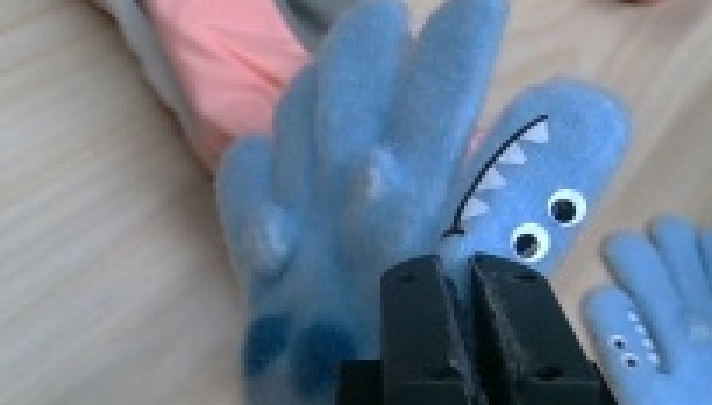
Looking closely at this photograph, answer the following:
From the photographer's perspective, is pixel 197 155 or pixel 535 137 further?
pixel 197 155

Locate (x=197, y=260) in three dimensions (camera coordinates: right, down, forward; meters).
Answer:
(-0.046, 0.017, 0.220)

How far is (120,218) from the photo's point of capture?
221mm

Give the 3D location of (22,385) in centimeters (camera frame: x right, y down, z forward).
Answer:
(-8.3, 4.6, 18.9)

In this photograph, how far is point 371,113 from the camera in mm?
141

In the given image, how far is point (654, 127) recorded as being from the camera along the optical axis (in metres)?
0.31

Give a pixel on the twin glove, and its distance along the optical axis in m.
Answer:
(678, 326), 0.244 m

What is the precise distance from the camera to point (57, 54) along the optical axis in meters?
0.25

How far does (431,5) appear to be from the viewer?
31.1cm

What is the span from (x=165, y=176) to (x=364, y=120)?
0.362 ft

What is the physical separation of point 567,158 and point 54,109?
16.8 centimetres

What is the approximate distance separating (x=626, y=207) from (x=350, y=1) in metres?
0.13

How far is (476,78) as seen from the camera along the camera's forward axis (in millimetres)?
139

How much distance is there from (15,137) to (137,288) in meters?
0.06

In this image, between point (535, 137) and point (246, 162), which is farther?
point (246, 162)

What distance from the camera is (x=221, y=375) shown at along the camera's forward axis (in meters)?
0.20

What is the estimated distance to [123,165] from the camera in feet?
0.76

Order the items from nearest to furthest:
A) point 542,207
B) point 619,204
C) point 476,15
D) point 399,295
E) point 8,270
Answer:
point 399,295
point 542,207
point 476,15
point 8,270
point 619,204
